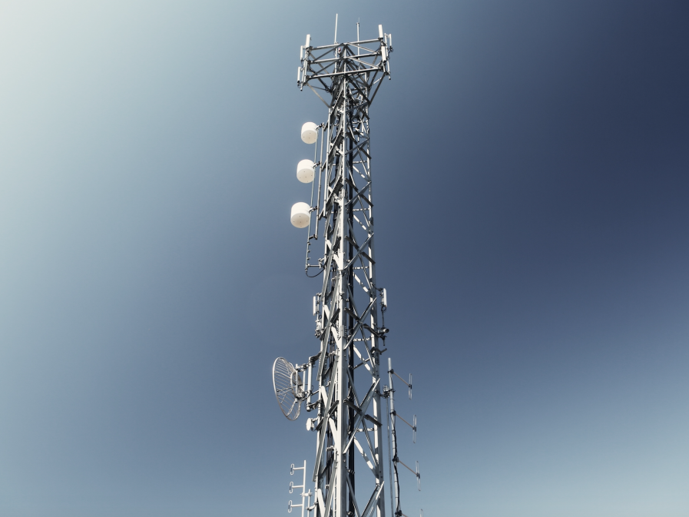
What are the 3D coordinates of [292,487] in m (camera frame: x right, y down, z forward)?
(-1.26, 5.51, 9.08)

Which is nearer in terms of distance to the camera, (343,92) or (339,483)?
(339,483)

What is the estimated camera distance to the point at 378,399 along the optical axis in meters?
8.59

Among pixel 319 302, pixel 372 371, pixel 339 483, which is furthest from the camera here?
pixel 319 302

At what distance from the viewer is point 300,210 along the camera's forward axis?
11237mm

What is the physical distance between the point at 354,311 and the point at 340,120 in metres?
6.31

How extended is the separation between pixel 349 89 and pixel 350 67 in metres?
1.15

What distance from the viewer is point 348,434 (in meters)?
7.80

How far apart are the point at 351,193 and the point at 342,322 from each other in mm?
4342

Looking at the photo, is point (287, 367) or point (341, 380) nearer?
point (341, 380)

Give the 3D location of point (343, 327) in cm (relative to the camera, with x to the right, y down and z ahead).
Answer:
(-2, 158, 855)

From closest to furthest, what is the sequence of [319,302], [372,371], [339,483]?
[339,483], [372,371], [319,302]

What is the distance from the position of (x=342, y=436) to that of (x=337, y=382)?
1077 millimetres

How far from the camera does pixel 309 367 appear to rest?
981 cm

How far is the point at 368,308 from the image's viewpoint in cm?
960

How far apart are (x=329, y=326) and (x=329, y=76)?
320 inches

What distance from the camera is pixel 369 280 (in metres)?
10.0

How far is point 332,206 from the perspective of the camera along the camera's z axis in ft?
36.4

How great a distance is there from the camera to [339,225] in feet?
33.4

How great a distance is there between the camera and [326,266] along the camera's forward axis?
10.3 metres

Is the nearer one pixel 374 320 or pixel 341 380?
pixel 341 380

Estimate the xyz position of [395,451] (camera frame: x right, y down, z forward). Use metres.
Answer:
(1.11, 4.24, 8.20)

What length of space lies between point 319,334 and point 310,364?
32.3 inches
